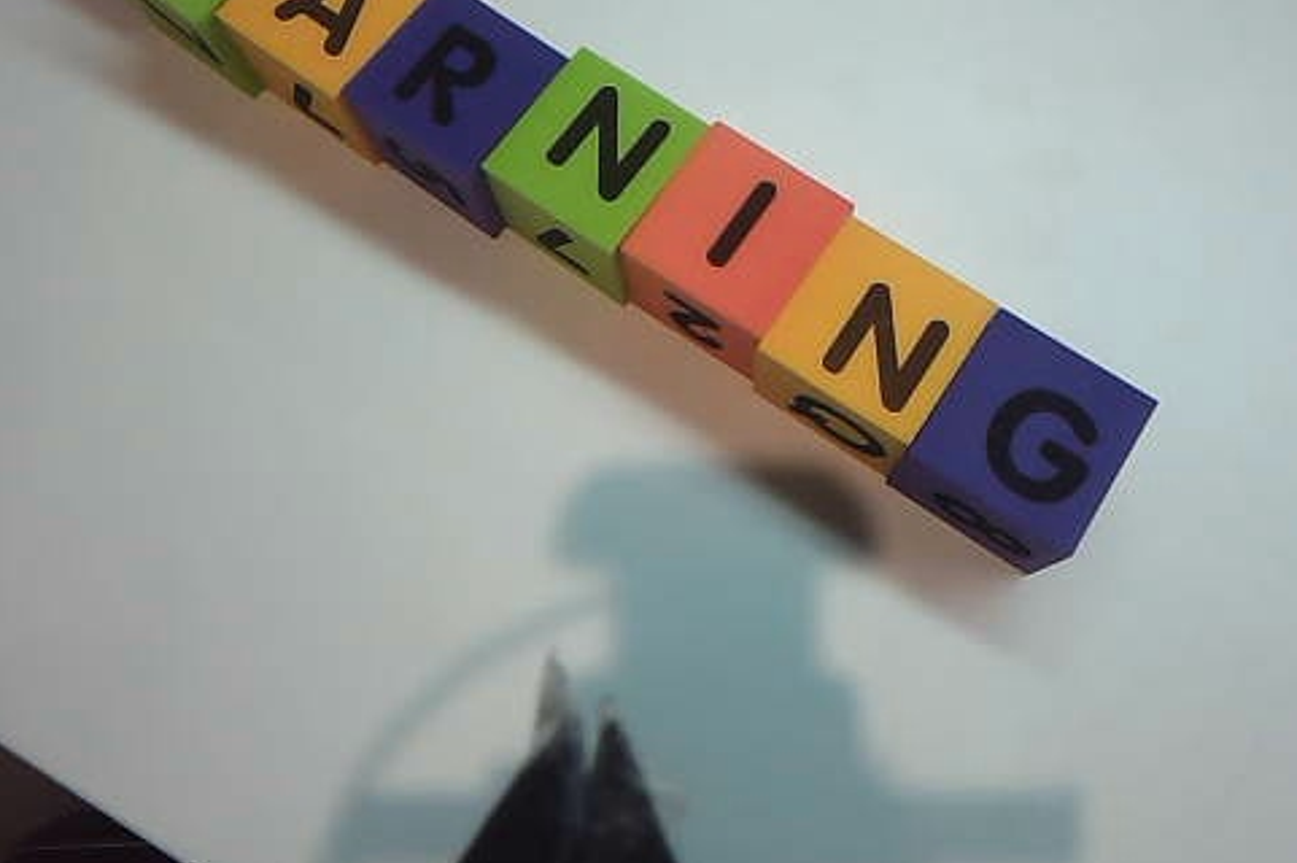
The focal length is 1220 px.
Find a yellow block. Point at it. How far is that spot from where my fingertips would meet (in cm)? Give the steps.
Where the fingertips would meet: pixel (585, 751), depth ≈ 9.6 cm
Yellow block: pixel (880, 330), depth ≈ 34.9 cm
Forward = object depth - fingertip depth = 34.9 - 9.6 = 25.3 cm
Right of the fingertips ≈ 6.0 cm
Down from the fingertips ≈ -2.1 cm
Straight-line distance = sqrt(forward^2 + right^2 + down^2) = sqrt(25.3^2 + 6.0^2 + (-2.1)^2) = 26.1 cm
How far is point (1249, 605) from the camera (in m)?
0.37
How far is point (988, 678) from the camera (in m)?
0.36
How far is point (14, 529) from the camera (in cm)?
38.3
